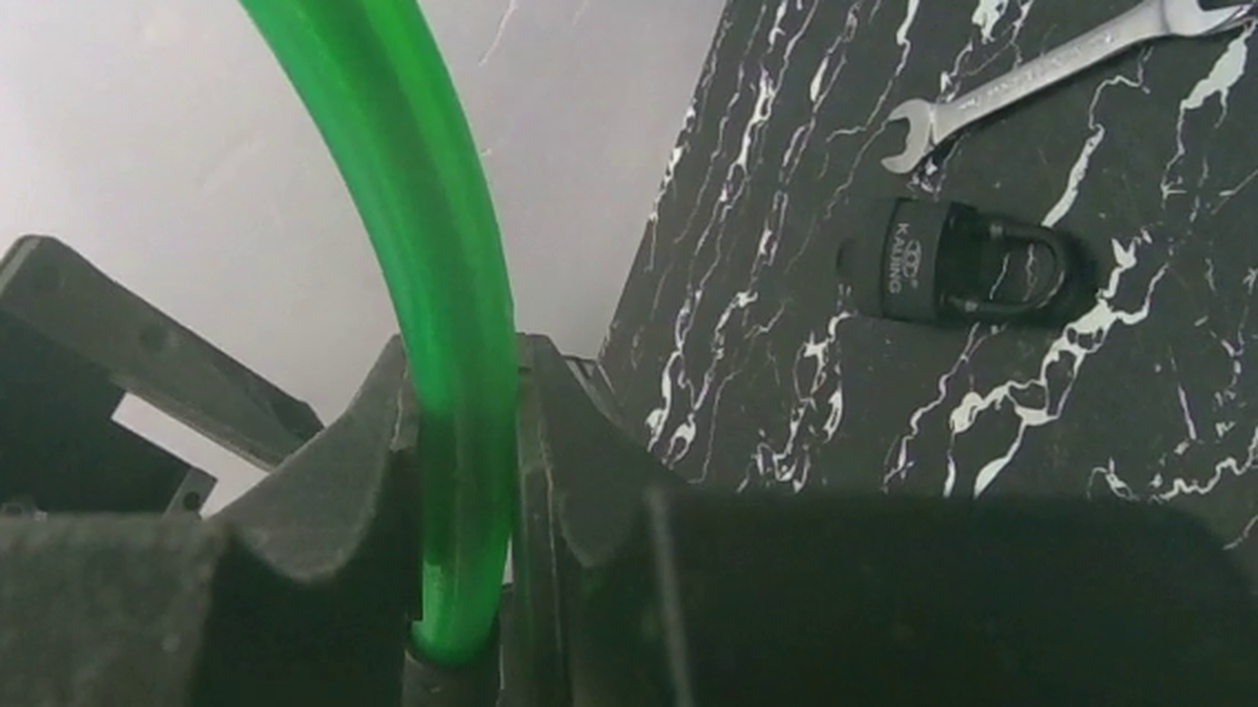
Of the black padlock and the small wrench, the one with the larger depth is the black padlock.
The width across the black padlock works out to 2.0 inches.
